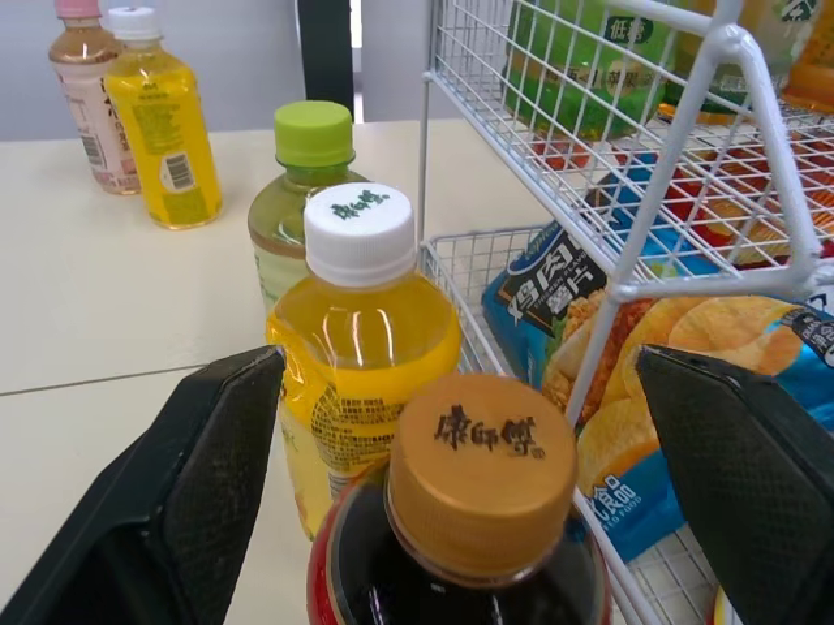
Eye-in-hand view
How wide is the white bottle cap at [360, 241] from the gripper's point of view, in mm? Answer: It's about 26 mm across.
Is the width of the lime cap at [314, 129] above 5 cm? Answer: no
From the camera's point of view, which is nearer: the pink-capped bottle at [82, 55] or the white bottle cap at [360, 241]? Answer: The white bottle cap, it seems.
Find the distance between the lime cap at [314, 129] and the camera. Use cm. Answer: That's 18.1 cm.
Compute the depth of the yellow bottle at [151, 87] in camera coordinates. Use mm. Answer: Somewhere near 354 mm.
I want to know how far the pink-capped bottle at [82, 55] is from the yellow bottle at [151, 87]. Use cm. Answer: roughly 9.4 cm
